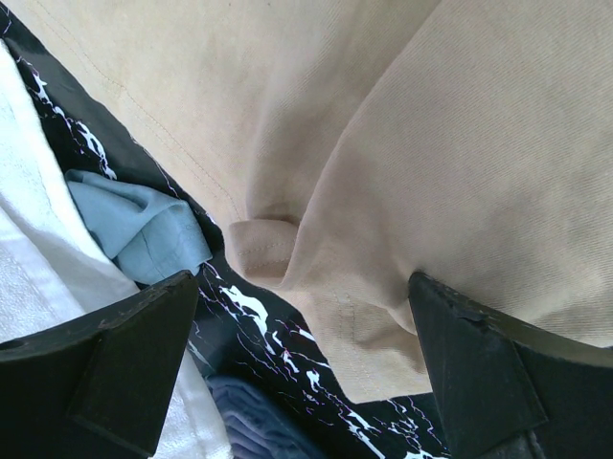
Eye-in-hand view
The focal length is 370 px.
**Question:** If the white cloth at pixel <58, 277> must end up exactly halfway across the photo, which way does it travel, left or right?
**Answer:** right

**Question:** Suppose two grippers wait at opposite side edges of the image. Which one, left or right, has the shorter reach to the white cloth at pixel <58, 277>?
**Answer:** left

**Question:** Where, right or left, would the blue-grey garment at pixel <147, 229> be in a top-bottom flipped copy of the picture?
**Answer:** left

